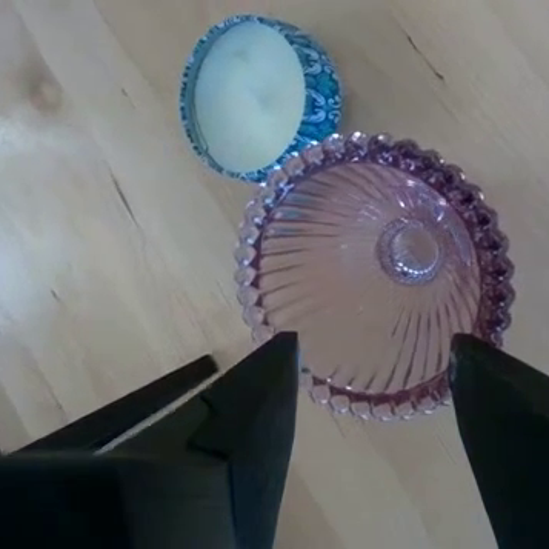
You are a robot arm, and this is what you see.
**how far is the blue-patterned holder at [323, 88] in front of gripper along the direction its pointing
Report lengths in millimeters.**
That'd be 97 millimetres.

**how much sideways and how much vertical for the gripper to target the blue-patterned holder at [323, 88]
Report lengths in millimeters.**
Jog 14 millimetres to the left and 54 millimetres up.

